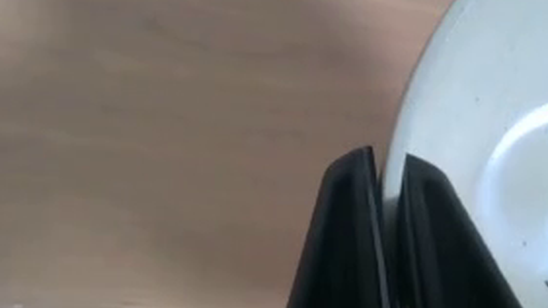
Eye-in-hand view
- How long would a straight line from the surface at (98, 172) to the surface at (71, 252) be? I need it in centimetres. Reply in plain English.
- My estimate is 2.8 cm.
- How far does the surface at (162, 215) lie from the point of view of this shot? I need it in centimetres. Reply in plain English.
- That's 20.8 cm.
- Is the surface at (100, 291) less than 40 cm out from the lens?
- Yes.
